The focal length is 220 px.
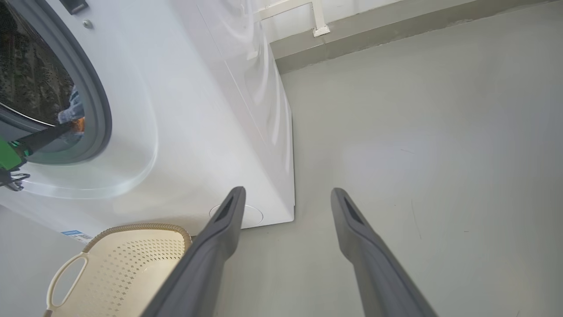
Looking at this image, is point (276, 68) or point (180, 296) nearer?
point (180, 296)

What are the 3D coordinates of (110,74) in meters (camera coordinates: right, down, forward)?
(-0.197, -0.097, 0.240)

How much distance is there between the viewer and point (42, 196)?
0.388 m

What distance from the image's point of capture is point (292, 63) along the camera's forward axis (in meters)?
0.940

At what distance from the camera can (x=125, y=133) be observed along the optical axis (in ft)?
0.995

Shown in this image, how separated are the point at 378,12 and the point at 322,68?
0.361 m

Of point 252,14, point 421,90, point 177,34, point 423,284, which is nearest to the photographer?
point 177,34

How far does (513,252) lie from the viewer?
12.15 inches

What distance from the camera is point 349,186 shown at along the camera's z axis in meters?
0.483

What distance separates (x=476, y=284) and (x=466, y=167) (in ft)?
0.736

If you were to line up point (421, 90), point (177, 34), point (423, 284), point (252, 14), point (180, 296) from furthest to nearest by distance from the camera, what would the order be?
point (421, 90)
point (252, 14)
point (423, 284)
point (177, 34)
point (180, 296)

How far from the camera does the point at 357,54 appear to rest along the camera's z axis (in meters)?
0.905

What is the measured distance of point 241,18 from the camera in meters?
0.364

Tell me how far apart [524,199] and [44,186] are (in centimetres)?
86.3

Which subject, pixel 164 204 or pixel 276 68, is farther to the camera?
pixel 276 68

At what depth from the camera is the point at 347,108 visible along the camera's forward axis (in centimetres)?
68.0

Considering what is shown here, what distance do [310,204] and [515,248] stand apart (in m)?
0.342

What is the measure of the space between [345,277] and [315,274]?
0.052 meters

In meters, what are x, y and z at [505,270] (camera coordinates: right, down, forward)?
(0.327, 0.163, 0.298)

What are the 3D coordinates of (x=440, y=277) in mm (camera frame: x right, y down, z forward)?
(243, 180, 322)

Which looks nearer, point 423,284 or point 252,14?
point 423,284

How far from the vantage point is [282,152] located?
457 millimetres

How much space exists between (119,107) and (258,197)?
242 millimetres
